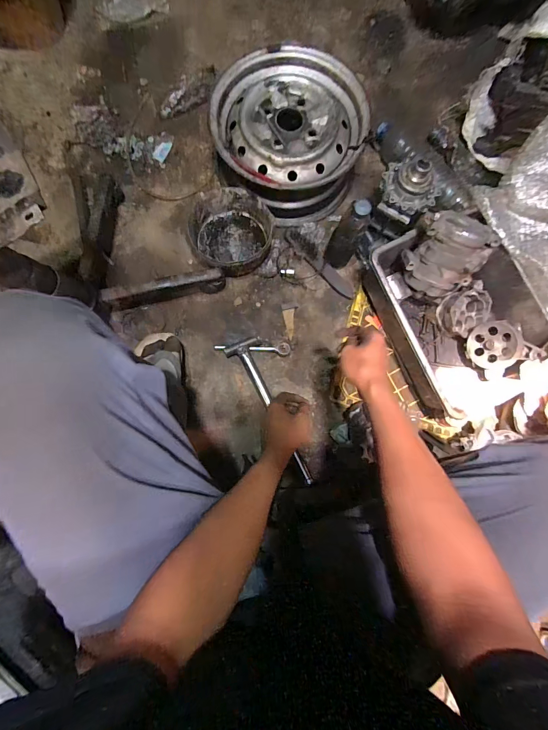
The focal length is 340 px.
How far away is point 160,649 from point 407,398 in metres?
0.687

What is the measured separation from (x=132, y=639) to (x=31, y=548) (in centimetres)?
11.1

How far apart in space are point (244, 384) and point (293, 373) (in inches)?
4.74

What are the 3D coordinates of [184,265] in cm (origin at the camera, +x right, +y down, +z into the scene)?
(-22.7, -25.2, 85.9)

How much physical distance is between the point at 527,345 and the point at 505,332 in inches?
2.49

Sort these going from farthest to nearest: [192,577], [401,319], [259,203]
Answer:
[259,203]
[401,319]
[192,577]

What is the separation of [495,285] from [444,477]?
60.0 centimetres

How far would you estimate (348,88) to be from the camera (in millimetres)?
750

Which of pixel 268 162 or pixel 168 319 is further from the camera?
pixel 168 319

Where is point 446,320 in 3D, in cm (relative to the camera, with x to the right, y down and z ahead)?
(39.4, -10.1, 77.4)

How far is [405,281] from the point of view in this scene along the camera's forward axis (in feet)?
2.418

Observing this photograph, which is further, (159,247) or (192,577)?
(159,247)

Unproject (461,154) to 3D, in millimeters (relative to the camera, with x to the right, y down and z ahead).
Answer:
(471, -530, 851)

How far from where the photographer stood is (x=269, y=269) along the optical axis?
2.757ft

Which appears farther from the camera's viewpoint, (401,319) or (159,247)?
(159,247)

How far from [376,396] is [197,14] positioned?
3.794 feet

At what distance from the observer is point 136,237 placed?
34.10 inches

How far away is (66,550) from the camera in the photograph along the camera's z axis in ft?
0.965

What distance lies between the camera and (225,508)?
1.269ft

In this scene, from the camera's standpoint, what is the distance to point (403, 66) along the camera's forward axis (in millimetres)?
890

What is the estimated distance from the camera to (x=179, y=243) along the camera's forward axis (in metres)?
0.860

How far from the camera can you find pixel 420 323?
2.664 ft

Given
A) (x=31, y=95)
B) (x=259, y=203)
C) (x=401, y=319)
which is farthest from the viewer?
(x=31, y=95)
